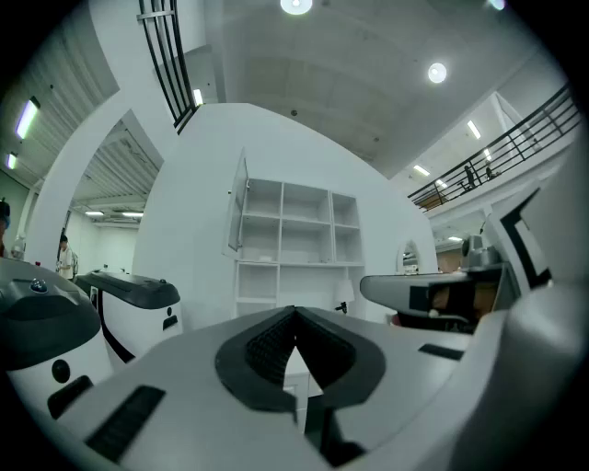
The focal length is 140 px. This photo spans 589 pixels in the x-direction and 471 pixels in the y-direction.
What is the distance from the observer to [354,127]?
8.889 ft

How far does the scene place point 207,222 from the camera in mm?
1136

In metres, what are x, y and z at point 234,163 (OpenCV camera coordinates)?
(-0.648, -0.799, 1.338)

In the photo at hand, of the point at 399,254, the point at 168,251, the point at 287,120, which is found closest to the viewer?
the point at 168,251

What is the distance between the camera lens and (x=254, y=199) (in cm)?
124.5

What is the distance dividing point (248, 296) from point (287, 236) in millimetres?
603

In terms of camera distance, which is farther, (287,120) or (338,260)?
(287,120)

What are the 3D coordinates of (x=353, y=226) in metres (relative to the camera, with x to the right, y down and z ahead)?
(0.511, -0.086, 1.132)

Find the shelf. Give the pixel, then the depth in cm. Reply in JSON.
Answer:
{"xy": [294, 240], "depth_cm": 124.0}

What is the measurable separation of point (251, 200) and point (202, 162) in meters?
0.78

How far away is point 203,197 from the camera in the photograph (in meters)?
1.18

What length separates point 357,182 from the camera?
1.64 m

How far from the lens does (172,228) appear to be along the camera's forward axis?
104.7 cm

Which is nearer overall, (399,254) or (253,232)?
(253,232)

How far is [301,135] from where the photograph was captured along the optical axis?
5.512ft

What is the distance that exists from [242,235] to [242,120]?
69.87 inches

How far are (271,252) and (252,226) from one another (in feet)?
0.91

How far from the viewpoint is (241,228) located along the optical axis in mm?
972
